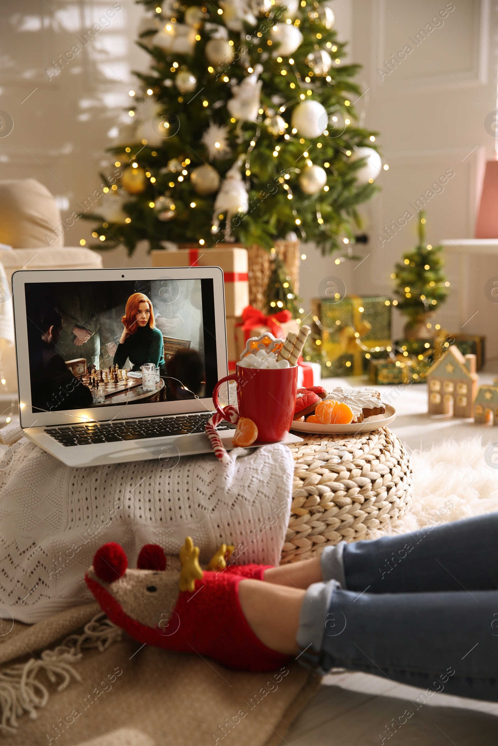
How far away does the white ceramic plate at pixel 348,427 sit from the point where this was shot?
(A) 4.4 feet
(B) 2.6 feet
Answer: (A) 4.4 feet
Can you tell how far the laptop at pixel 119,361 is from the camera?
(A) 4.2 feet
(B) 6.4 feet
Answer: (A) 4.2 feet
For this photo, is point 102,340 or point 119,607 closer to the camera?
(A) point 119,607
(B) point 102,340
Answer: (A) point 119,607
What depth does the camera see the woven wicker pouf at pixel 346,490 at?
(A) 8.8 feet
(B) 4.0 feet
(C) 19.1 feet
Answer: (B) 4.0 feet
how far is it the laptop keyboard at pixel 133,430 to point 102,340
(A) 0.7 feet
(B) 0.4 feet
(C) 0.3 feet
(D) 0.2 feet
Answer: (B) 0.4 feet
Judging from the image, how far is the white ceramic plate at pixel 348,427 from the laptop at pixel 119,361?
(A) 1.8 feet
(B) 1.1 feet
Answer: (B) 1.1 feet
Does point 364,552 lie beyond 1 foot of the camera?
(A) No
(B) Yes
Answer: (B) Yes
